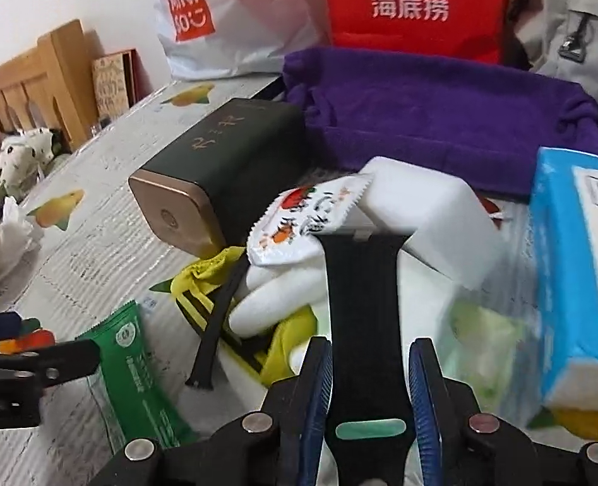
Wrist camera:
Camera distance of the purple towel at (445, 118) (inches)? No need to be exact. 14 inches
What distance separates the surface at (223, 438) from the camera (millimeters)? 74 millimeters
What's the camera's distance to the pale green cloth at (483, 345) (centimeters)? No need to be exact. 16 centimeters
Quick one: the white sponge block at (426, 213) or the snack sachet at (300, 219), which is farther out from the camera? the snack sachet
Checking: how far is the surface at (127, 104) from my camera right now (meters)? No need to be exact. 0.83 meters
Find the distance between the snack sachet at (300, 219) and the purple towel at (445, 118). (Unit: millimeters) 245 millimeters
